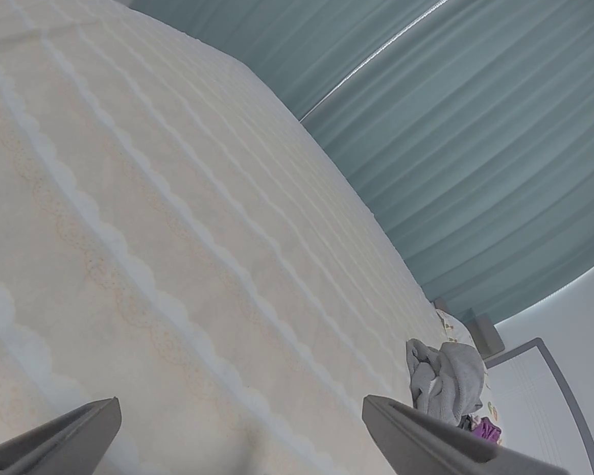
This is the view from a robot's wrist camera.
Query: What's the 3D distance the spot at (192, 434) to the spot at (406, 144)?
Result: around 1.495 m
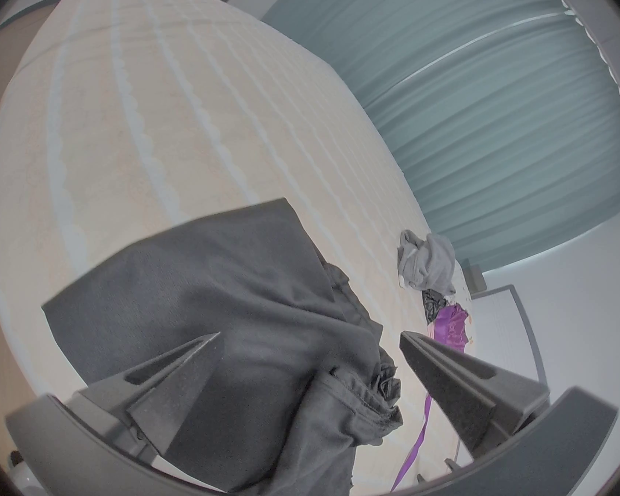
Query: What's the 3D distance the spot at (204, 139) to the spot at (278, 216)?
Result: around 0.113 m
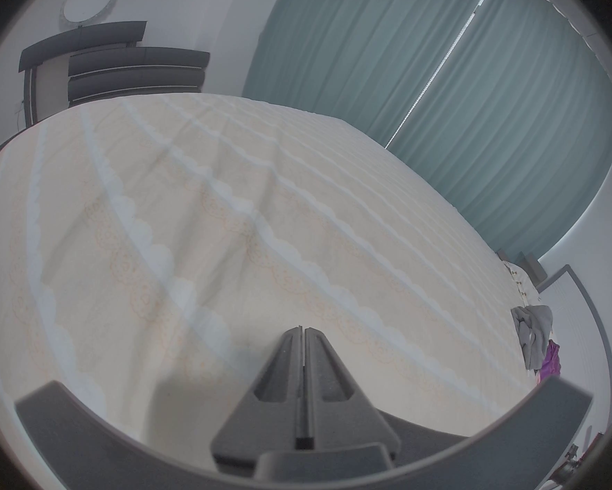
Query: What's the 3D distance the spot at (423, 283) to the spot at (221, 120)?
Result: around 0.375 m
